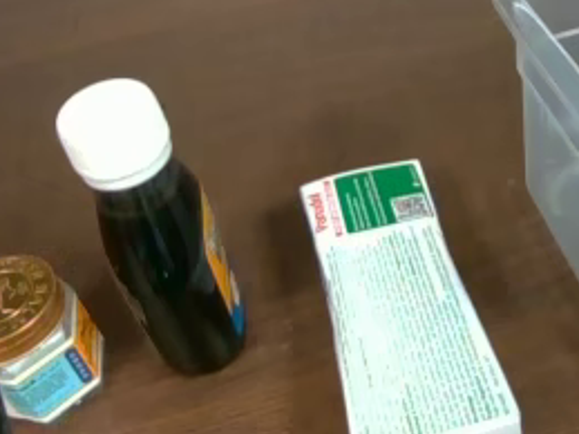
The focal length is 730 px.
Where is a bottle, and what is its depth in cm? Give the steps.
Position in the image: (153, 206)
Edge pixels: (105, 247), (209, 205)
Span in the image = √((209 - 105)² + (247 - 205)²) = 112 px
Real span ≈ 3.5 cm
Depth = focal length · real span / span in the image = 730 · 3.5 / 112 = 22.8 cm
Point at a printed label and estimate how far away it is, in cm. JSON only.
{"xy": [222, 271], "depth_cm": 25.6}
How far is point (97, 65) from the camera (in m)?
0.447
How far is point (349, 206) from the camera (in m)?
0.286
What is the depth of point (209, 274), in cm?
24.6
